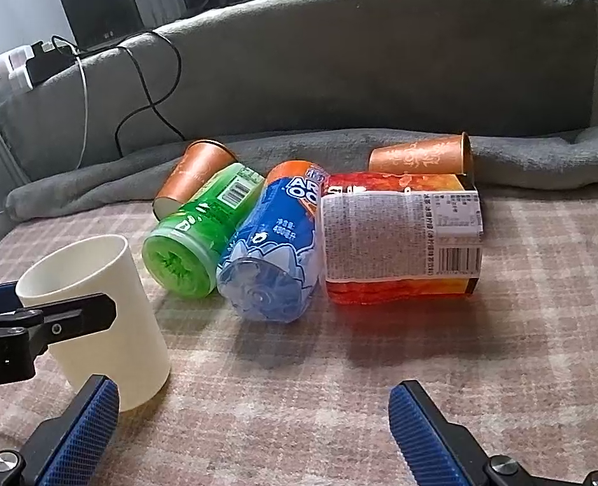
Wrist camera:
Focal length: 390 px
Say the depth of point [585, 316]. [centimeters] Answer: 21.3 cm
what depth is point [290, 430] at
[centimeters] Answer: 19.7 cm
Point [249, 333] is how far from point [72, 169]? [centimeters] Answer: 45.8 cm
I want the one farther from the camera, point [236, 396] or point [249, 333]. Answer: point [249, 333]
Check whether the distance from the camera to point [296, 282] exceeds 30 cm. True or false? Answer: false
